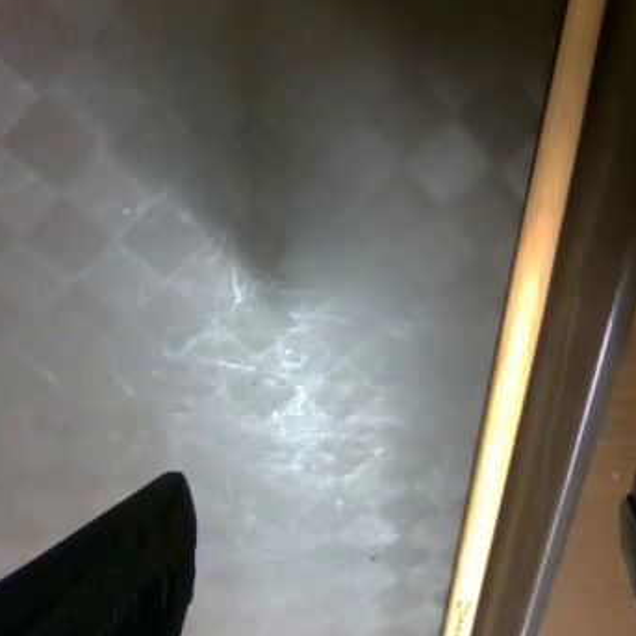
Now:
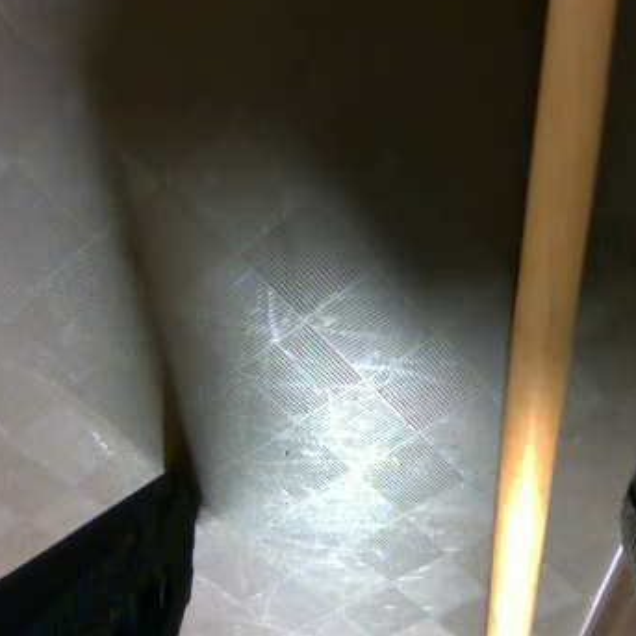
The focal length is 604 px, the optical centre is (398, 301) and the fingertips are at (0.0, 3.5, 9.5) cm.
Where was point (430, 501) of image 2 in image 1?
[358, 413]
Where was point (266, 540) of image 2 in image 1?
[244, 452]
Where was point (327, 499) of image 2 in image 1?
[285, 416]
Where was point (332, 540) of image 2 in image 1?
[292, 448]
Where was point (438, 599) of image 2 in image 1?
[375, 492]
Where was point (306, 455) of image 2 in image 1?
[267, 383]
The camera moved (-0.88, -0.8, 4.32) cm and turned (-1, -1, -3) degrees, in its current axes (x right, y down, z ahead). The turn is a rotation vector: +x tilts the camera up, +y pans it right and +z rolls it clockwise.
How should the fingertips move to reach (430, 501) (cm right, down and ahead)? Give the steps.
Same point in image 1: (358, 413)
Lens distortion: small
Without the rotation = (358, 413) rotated by (1, 1, 3) degrees = (363, 400)
Disparity in y = 400 − 501 = -101 px
Pixels from centre = 400 − 301 = 99 px
Depth = (focal length × move down − pixels from centre × move ahead) / disparity = (604 × (-0.8) − 99 × 4.32) / (-101) = (-483.2 − 427.68) / (-101) = -910.88 / (-101) = 9.0 cm
Right of the camera = (x − centre x) × depth / focal length = (430 − 398) × 9.0 / 604 = 0.5 cm
Down from the camera = (y − centre y) × depth / focal length = (501 − 301) × 9.0 / 604 = 3.0 cm
Offset = (right, down, depth) − fingertips = (0.5, 3.0, 9.0) − (0.0, 3.5, 9.5) = (0.5, -0.5, -0.5) cm
Between the fingers? yes
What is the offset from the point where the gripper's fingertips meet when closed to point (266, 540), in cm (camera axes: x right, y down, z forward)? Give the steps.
Same point in image 1: (244, 452)
Lens distortion: small
Without the rotation = (244, 452) rotated by (1, 1, 3) degrees = (248, 432)
Disparity in y = 432 − 540 = -108 px
Pixels from centre = 432 − 301 = 131 px
Depth = (focal length × move down − pixels from centre × move ahead) / disparity = (604 × (-0.8) − 131 × 4.32) / (-108) = (-483.2 − 565.92) / (-108) = -1049.12 / (-108) = 9.7 cm
Right of the camera = (x − centre x) × depth / focal length = (266 − 398) × 9.7 / 604 = -2.1 cm
Down from the camera = (y − centre y) × depth / focal length = (540 − 301) × 9.7 / 604 = 3.8 cm
Offset = (right, down, depth) − fingertips = (-2.1, 3.8, 9.7) − (0.0, 3.5, 9.5) = (-2.1, 0.3, 0.2) cm
Between the fingers? maybe
